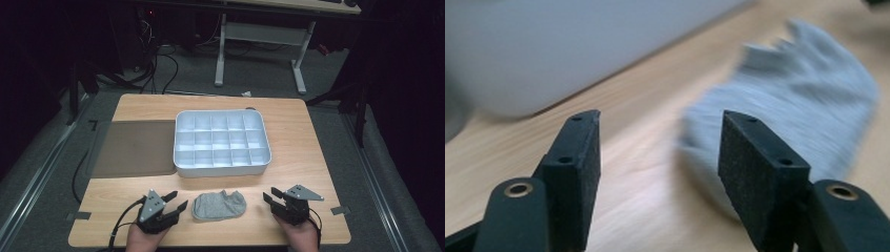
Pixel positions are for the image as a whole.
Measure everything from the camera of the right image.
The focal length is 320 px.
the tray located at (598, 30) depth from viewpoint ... 17.8 cm
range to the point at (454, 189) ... 14.1 cm
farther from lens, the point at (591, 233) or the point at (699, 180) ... the point at (699, 180)
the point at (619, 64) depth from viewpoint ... 21.3 cm
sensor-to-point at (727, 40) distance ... 29.6 cm
